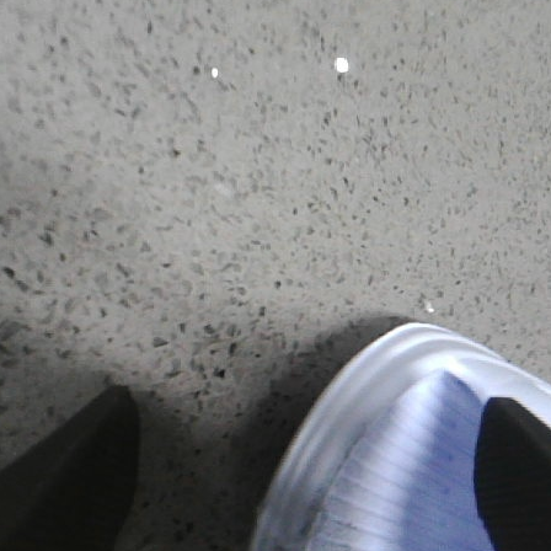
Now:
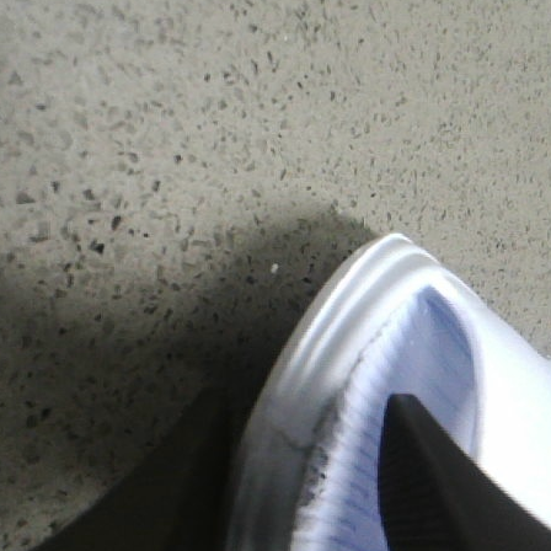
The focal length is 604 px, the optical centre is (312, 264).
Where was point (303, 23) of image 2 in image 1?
[371, 146]
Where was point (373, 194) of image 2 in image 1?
[458, 282]
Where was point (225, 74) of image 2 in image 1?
[310, 204]
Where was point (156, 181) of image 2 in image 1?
[262, 307]
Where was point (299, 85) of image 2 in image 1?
[375, 199]
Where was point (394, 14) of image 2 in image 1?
[453, 117]
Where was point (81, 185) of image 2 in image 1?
[202, 322]
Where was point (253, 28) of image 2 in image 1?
[329, 161]
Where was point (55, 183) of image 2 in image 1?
[182, 325]
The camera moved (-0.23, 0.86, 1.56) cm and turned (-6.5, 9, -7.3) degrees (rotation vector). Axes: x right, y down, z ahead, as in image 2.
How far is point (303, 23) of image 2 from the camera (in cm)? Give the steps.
Match in image 1: (371, 146)
Lens distortion: small
Without the rotation = (371, 146) rotated by (6.5, -9, 7.3) degrees = (296, 76)
Disparity in y = 76 - 23 = 53 px
Pixels from centre = 76 - 264 = -188 px
Depth = (focal length * move down - pixels from centre * move ahead) / disparity = (604 * 0.86 - (-188) * 1.56) / 53 = (519.44 - (-293.28)) / 53 = 812.72 / 53 = 15.3 cm
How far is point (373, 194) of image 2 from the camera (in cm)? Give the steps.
Match in image 1: (458, 282)
Lens distortion: small
Without the rotation = (458, 282) rotated by (6.5, -9, 7.3) degrees = (362, 226)
Disparity in y = 226 - 194 = 32 px
Pixels from centre = 226 - 264 = -38 px
Depth = (focal length * move down - pixels from centre * move ahead) / disparity = (604 * 0.86 - (-38) * 1.56) / 32 = (519.44 - (-59.28)) / 32 = 578.72 / 32 = 18.1 cm
